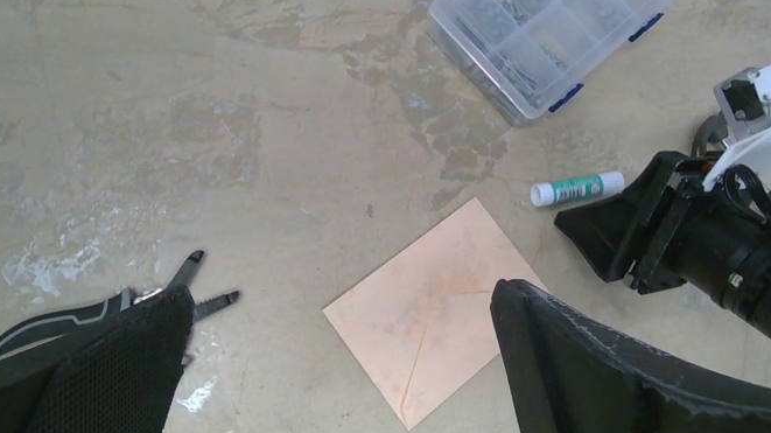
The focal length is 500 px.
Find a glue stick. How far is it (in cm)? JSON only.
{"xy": [595, 186], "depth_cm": 43.9}
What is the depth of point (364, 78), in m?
0.44
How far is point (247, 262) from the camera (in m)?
0.39
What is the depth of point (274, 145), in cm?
41.8
